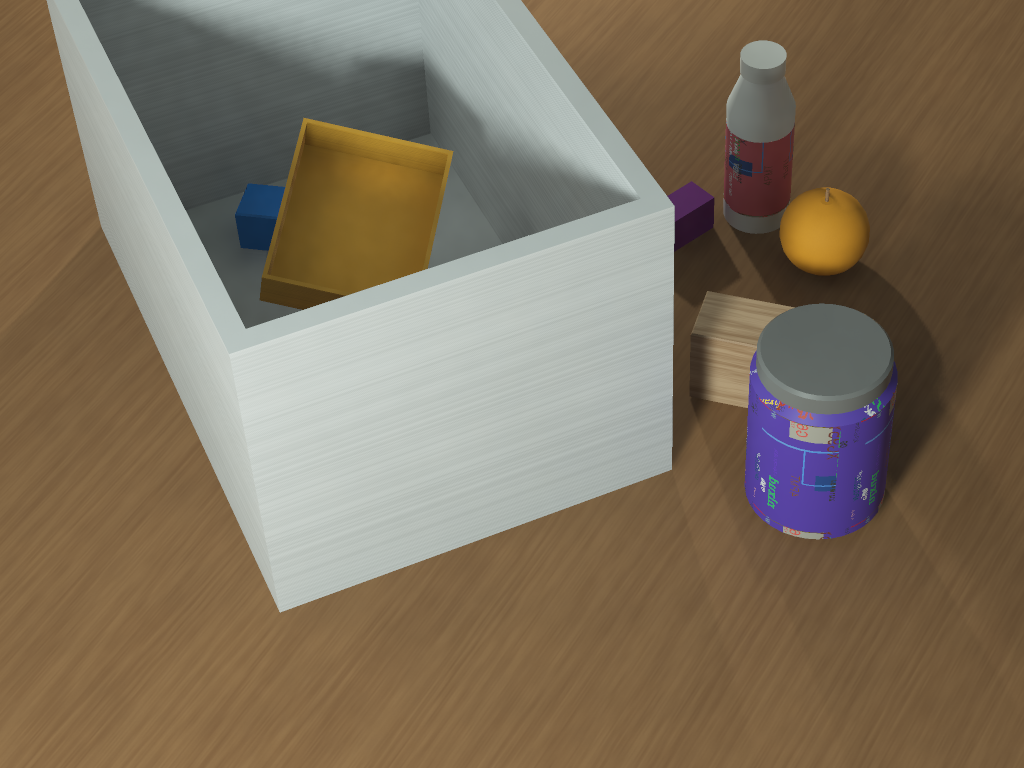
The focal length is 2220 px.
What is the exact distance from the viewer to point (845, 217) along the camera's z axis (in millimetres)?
1465

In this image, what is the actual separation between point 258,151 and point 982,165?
20.12 inches

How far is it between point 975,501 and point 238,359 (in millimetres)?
475

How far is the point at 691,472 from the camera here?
1.386 meters

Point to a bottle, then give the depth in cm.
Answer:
(759,141), 147.4 cm

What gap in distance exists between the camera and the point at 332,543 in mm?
1302

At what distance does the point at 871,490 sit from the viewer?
1.322 metres

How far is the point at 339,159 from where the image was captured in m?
1.433

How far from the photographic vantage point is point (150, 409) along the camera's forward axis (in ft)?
4.739

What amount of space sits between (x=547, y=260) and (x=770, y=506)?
8.97 inches

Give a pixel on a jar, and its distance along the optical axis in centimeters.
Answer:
[820, 421], 126.5 centimeters

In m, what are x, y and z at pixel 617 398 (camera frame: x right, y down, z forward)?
(0.063, 0.009, 1.320)

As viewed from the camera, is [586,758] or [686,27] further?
[686,27]

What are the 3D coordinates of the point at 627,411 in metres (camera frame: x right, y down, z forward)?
(0.069, 0.016, 1.332)

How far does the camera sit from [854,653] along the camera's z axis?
50.57 inches

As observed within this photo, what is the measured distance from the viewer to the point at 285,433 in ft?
4.013

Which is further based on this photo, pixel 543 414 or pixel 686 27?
pixel 686 27

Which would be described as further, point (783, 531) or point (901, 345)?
point (901, 345)

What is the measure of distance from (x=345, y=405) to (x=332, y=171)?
0.250 meters
